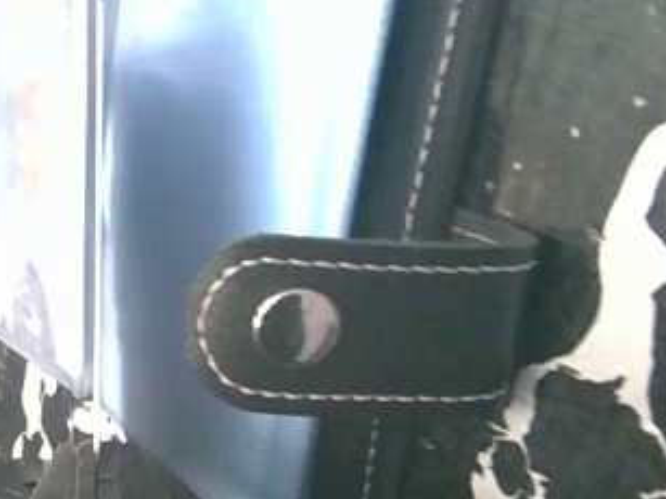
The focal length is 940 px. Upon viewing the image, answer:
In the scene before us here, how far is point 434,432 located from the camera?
13.9 centimetres

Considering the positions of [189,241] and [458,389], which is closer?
[458,389]

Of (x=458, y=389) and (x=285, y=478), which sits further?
(x=285, y=478)

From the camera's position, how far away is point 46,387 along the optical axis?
23.0cm

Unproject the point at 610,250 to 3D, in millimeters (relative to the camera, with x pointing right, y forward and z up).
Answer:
(31, 120, 0)

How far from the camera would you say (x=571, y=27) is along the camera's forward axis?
122mm

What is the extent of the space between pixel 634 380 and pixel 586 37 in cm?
4.0

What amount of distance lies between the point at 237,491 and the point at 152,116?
6.7 cm

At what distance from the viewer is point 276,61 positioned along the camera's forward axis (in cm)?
14.3

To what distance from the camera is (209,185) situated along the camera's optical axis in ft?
0.515

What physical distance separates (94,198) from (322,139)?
0.198ft

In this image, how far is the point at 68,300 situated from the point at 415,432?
81mm

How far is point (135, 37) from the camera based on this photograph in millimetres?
167

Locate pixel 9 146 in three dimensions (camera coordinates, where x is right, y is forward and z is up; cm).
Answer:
(-7.0, 19.8, 2.3)

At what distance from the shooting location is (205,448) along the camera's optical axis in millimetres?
167

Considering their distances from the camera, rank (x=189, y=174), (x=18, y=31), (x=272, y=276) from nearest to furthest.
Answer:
(x=272, y=276) → (x=189, y=174) → (x=18, y=31)

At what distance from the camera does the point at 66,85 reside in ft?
0.589

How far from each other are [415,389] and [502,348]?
1.2 centimetres

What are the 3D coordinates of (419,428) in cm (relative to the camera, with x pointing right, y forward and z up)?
(1.2, 14.2, -2.6)

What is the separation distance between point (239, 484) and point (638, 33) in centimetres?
9.1

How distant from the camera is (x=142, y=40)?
16.6 cm

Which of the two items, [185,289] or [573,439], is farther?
[185,289]

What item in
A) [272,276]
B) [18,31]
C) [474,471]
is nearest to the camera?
[272,276]
